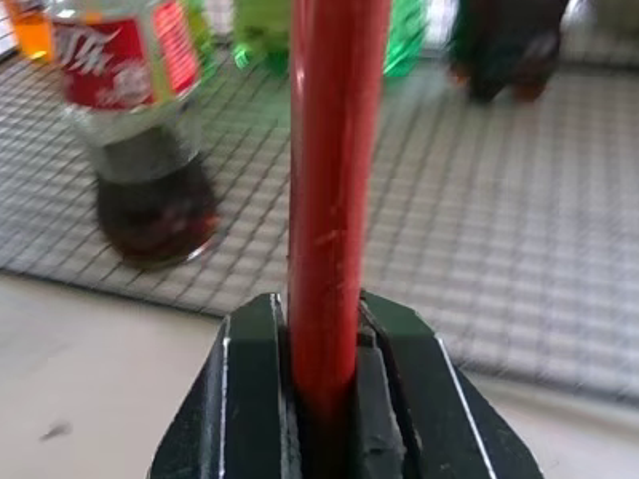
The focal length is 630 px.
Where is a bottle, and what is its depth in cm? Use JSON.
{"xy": [127, 56], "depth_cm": 21.9}
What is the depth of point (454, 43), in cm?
33.5
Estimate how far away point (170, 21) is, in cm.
22.5
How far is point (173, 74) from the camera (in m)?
0.230
